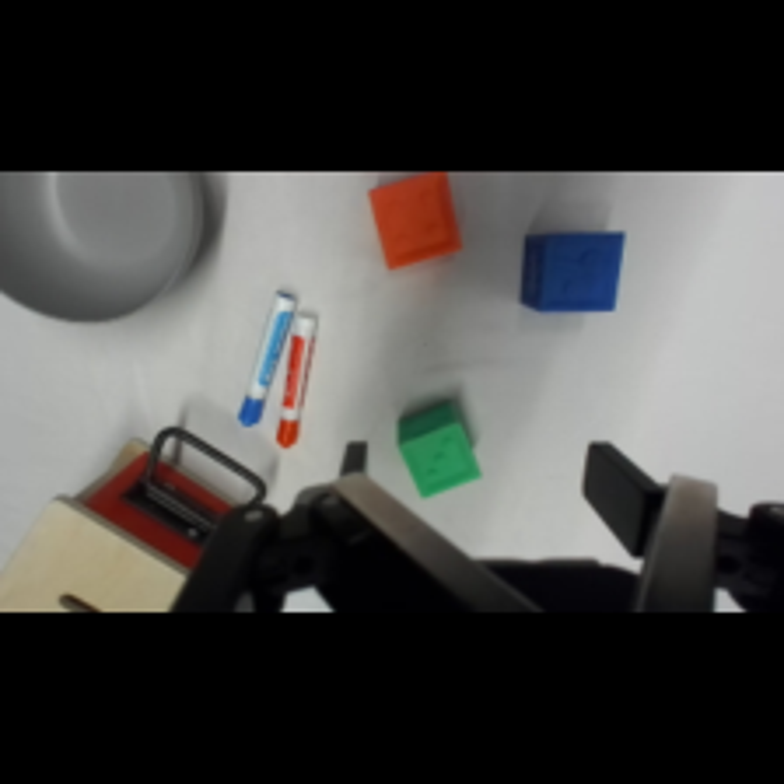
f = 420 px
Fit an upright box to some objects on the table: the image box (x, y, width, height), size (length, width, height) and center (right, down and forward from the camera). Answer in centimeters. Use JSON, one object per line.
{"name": "blue cube", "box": [522, 234, 104, 78], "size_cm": [6.1, 5.2, 5.1], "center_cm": [13.3, -9.1, 32.5]}
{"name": "green cube", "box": [399, 402, 81, 95], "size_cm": [6.1, 5.5, 5.1], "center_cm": [3.9, 4.5, 36.6]}

